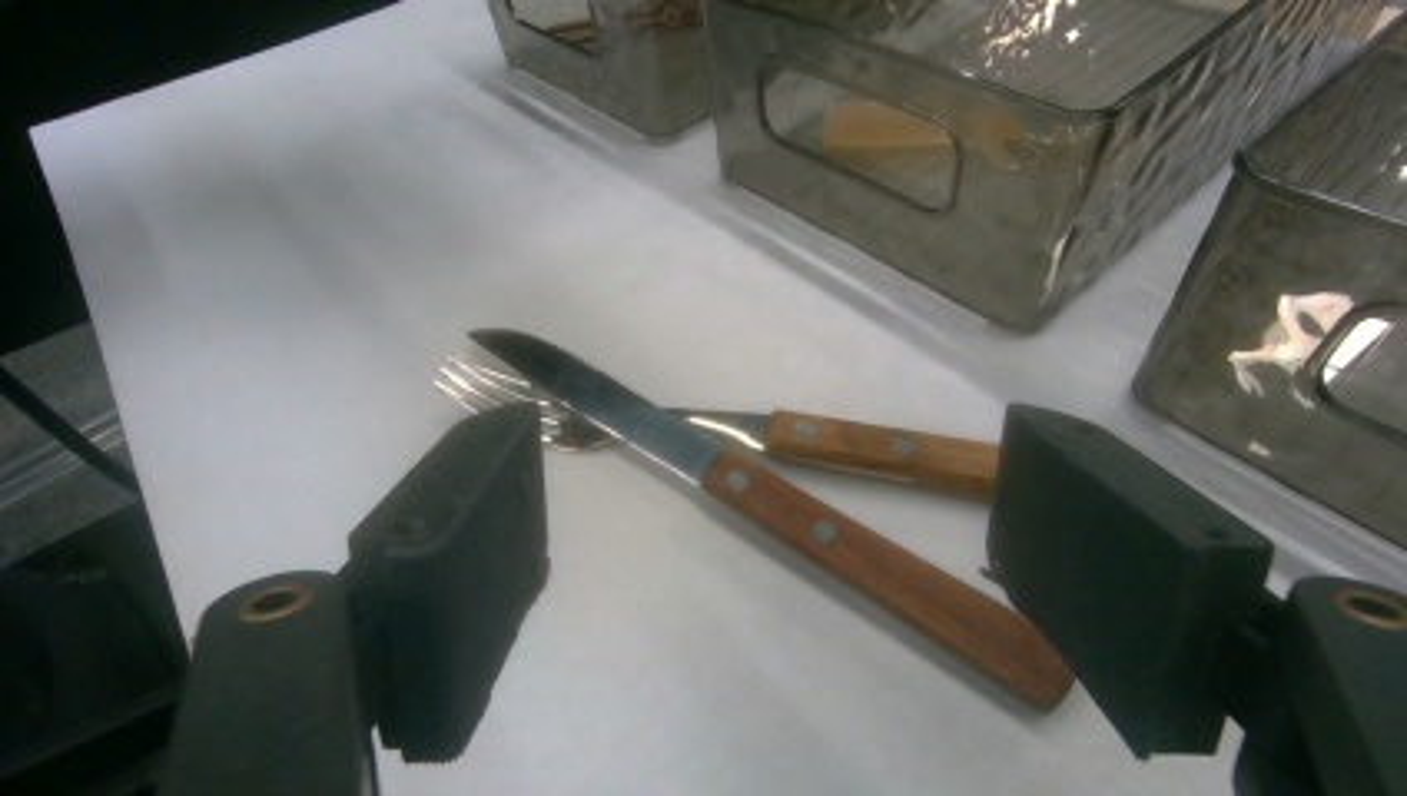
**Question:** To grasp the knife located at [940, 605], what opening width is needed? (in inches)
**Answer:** 0.5 in

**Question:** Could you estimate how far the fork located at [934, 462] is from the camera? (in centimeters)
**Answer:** 19.0 cm

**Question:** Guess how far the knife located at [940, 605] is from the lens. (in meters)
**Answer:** 0.166 m

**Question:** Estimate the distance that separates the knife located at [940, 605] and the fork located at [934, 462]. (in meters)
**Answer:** 0.040 m

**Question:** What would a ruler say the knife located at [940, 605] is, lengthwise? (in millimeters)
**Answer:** 186 mm

